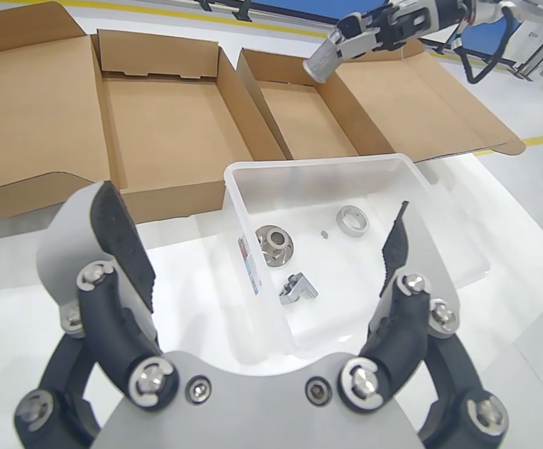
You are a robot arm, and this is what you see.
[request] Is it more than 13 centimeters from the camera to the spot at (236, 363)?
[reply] Yes
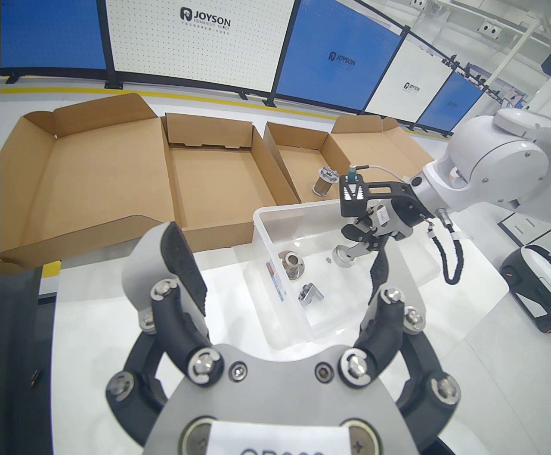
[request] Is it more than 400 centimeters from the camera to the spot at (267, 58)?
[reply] No
